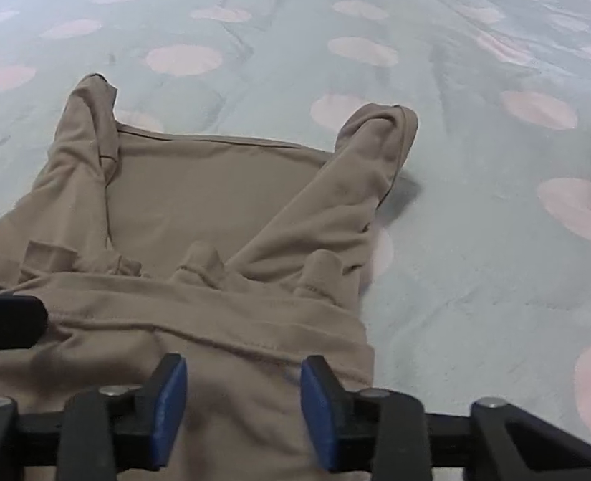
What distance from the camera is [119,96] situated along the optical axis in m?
0.418

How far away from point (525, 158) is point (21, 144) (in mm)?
371

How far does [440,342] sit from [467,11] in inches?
22.75

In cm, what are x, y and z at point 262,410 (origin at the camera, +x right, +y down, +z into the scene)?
(-1.1, 5.7, 17.6)

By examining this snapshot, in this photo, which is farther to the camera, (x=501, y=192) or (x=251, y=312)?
(x=501, y=192)

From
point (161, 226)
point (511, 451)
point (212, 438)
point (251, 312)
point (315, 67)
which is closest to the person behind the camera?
point (511, 451)

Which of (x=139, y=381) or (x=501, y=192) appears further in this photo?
(x=501, y=192)

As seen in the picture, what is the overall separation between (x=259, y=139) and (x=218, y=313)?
0.622ft

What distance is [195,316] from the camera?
19.3 cm

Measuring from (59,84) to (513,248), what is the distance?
39.2 cm

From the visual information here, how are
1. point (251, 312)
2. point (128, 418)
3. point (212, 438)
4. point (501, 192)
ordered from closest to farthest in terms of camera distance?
point (128, 418) → point (212, 438) → point (251, 312) → point (501, 192)

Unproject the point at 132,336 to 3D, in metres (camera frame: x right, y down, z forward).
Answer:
(-0.058, 0.035, 0.186)

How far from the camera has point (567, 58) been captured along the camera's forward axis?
0.559 meters

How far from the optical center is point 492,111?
424 millimetres

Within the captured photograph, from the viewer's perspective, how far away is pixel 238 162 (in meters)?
0.341

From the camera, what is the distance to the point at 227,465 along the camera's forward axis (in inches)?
6.57

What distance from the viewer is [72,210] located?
27.2 cm

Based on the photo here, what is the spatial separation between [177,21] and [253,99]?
23.3cm

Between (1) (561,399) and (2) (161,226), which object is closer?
(1) (561,399)

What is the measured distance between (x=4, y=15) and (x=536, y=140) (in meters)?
0.691

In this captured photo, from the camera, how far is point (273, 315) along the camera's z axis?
0.199 meters

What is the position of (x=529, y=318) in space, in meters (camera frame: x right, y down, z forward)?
(0.118, 0.039, 0.250)

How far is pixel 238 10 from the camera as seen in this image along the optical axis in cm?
61.0
